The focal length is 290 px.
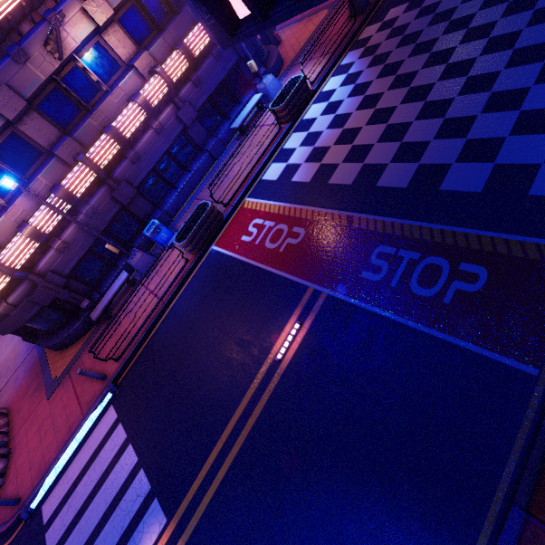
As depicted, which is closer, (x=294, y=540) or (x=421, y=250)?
(x=294, y=540)

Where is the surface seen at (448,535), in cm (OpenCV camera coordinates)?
(273, 408, 464)

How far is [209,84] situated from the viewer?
14506 millimetres

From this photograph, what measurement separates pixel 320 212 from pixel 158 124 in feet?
30.2

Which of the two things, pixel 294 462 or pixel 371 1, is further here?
pixel 371 1

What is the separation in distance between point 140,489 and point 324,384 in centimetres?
607

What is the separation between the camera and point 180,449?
8.05 metres

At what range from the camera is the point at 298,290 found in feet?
28.2

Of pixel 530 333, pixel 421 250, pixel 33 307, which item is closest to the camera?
pixel 530 333

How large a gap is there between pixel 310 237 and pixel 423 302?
4008 millimetres

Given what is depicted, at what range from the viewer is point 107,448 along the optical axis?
9.59 metres

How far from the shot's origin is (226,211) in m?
12.6

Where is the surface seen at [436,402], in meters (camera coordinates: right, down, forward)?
(3.07, 2.43, 5.53)

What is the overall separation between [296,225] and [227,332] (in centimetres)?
427

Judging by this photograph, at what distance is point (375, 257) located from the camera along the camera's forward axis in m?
7.75

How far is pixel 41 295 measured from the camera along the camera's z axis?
12.0 meters

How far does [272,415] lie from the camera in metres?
7.13

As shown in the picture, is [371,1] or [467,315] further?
[371,1]

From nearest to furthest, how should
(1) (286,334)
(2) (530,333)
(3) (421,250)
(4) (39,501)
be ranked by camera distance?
(2) (530,333) < (3) (421,250) < (1) (286,334) < (4) (39,501)

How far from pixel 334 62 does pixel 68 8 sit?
11.3 meters

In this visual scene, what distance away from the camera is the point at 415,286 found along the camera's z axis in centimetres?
680

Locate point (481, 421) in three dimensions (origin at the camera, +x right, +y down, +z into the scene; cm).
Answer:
(357, 254, 508)

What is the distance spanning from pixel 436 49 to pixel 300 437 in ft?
45.3
